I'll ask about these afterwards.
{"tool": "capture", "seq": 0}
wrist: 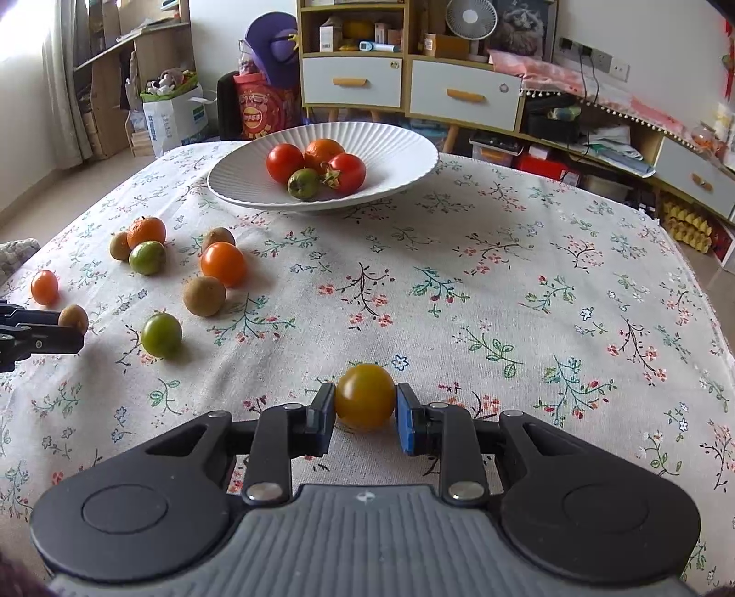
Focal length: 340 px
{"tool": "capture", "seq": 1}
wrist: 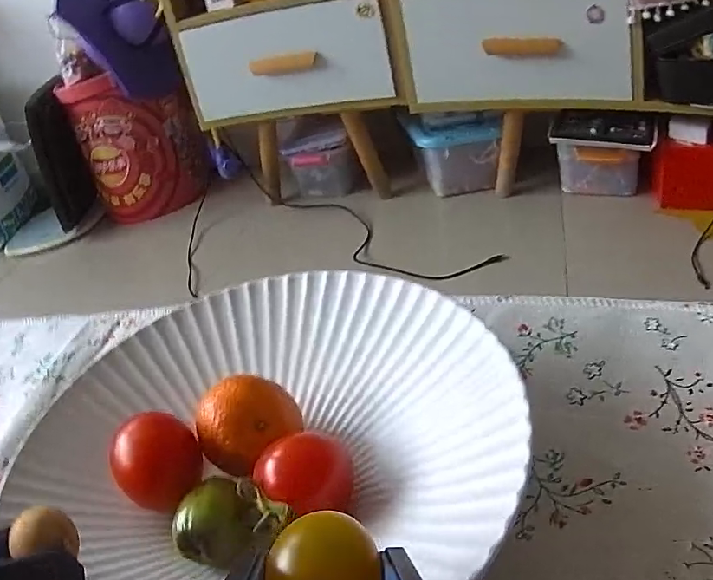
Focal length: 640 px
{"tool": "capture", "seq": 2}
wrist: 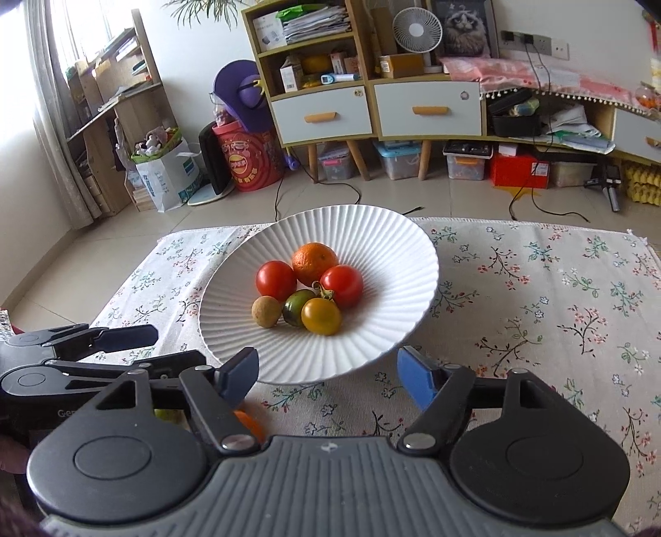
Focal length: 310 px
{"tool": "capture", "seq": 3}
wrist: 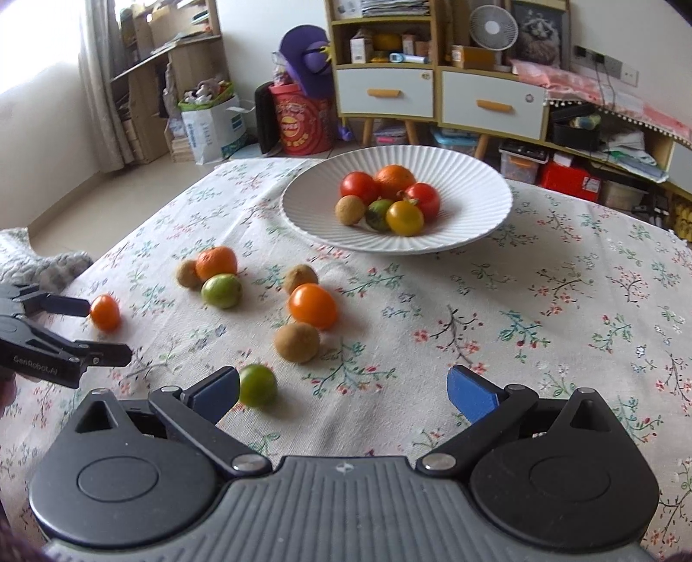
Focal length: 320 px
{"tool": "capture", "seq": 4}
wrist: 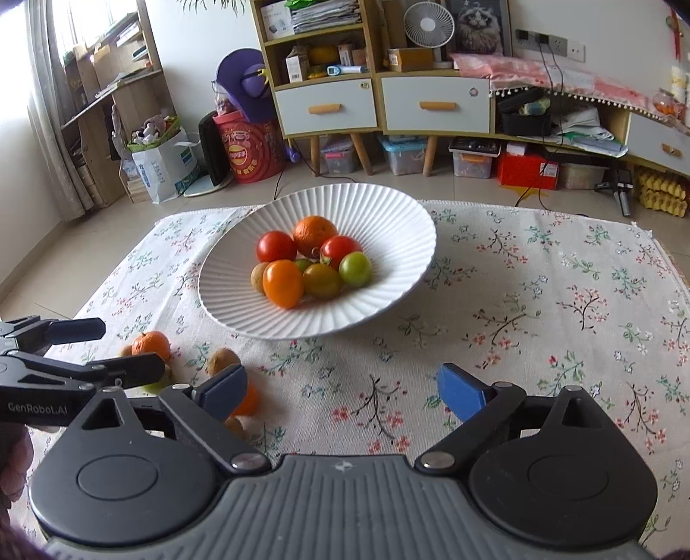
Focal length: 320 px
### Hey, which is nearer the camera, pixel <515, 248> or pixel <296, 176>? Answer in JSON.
{"estimate": "pixel <515, 248>"}

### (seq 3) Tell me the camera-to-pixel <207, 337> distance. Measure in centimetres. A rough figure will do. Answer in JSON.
{"estimate_cm": 23}

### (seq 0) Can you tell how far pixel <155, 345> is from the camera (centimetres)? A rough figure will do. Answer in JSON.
{"estimate_cm": 17}

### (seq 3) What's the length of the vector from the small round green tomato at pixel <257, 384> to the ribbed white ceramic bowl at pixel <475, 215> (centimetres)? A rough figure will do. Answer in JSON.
{"estimate_cm": 21}

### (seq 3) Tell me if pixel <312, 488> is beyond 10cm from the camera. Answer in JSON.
{"estimate": false}

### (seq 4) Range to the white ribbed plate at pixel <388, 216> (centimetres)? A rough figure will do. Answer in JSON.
{"estimate_cm": 30}

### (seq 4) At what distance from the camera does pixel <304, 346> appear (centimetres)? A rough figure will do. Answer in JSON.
{"estimate_cm": 25}

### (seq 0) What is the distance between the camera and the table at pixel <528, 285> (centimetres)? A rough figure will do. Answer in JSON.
{"estimate_cm": 23}

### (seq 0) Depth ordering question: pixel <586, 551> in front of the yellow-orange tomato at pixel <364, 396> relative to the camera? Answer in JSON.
{"estimate": true}

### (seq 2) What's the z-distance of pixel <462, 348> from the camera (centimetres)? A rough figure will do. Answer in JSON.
{"estimate_cm": 22}

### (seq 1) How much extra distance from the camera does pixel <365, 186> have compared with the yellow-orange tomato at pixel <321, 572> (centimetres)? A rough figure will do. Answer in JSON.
{"estimate_cm": 115}

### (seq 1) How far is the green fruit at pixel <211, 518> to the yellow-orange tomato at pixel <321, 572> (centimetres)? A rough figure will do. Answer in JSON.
{"estimate_cm": 11}

